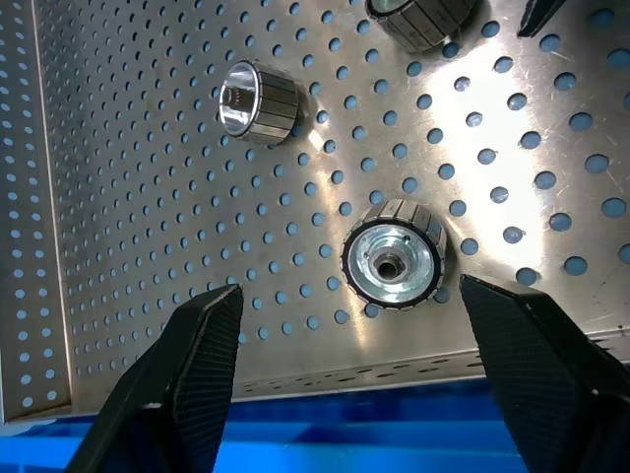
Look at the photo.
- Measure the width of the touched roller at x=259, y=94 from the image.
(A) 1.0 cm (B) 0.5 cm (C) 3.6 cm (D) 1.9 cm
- C
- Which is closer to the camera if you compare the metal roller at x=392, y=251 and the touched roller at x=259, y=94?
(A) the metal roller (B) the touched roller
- A
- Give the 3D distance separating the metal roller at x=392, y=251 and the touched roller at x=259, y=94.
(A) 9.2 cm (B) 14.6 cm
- A
